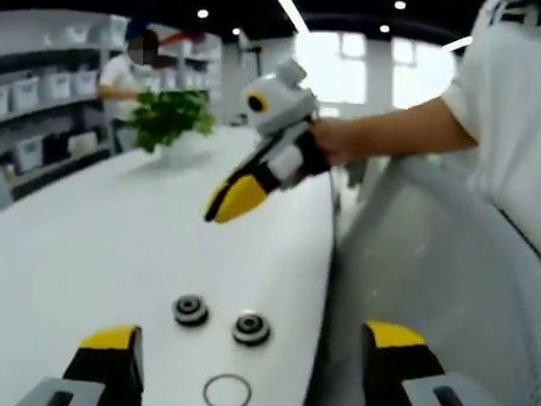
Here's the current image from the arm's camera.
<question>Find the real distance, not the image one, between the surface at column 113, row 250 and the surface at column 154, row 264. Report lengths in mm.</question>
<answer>109</answer>
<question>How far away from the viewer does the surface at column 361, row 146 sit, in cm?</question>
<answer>30.9</answer>
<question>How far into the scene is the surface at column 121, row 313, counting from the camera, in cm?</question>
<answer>26.3</answer>
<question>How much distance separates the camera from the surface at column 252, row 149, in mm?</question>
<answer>1136</answer>
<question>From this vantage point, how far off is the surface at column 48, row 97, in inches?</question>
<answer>52.6</answer>
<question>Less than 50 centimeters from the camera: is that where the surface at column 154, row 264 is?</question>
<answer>Yep.</answer>
